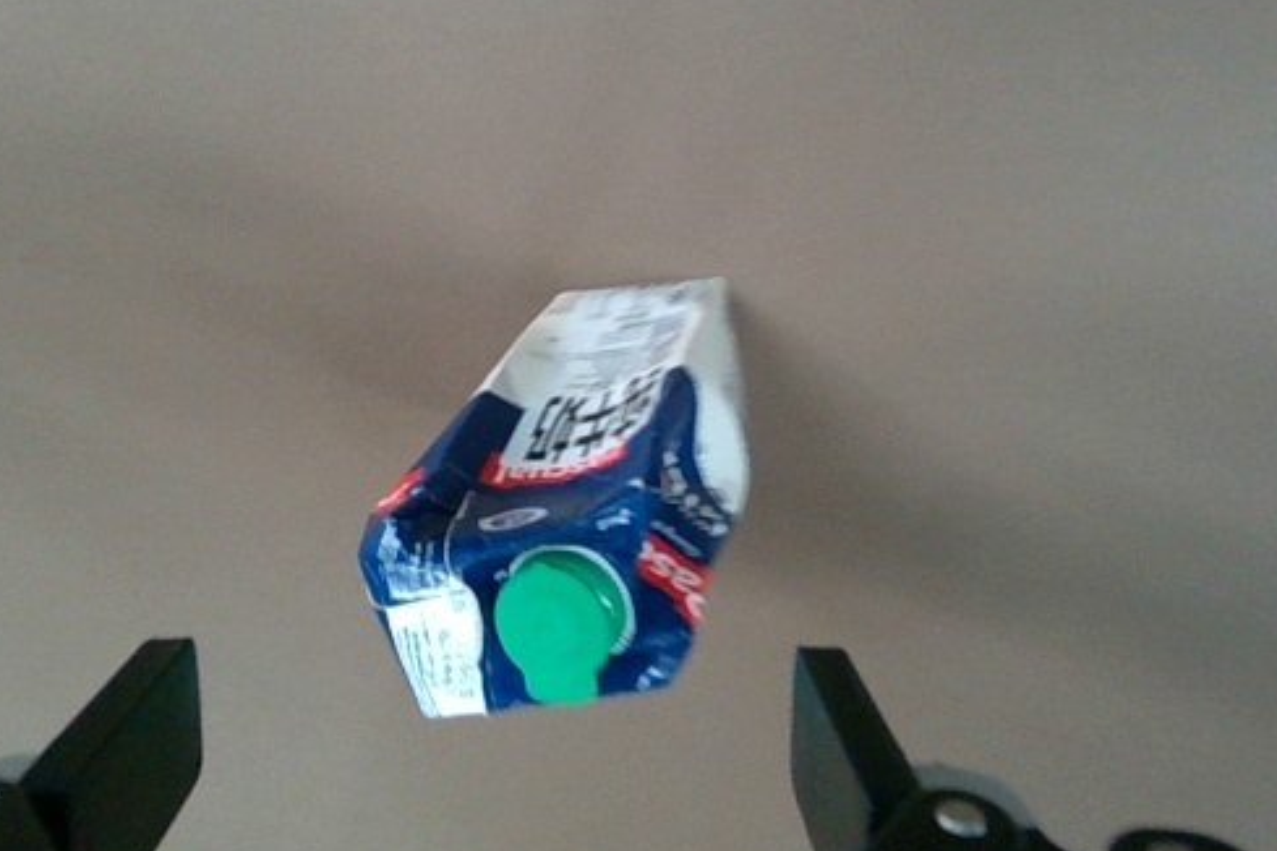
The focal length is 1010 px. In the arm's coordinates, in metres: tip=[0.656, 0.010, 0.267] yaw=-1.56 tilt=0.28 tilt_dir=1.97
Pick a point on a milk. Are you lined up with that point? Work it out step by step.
Milk: pixel (583, 484)
Where the gripper would land: (644, 423)
Offset right in the image ≈ -0.012 m
Offset up in the image ≈ -0.011 m
Image right, in the arm's axes = (cos(yaw), sin(yaw)) = (cos(-1.56), sin(-1.56)) = (0.011, -1.000)
Image up, in the arm's axes = (-sin(yaw), cos(yaw)) = (1.000, 0.011)
Move = offset right × image right + offset up × image up = -0.012 × (0.011, -1.000) + (-0.011) × (1.000, 0.011) = (-0.011, 0.012) m
New position = tip + move = (0.656, 0.010) + (-0.011, 0.012) = (0.645, 0.022) m
Length of the move = √((-0.011)² + 0.012²) = 0.016 m
Lined up (within 0.02 m)? 0.016 < 0.02, so yes
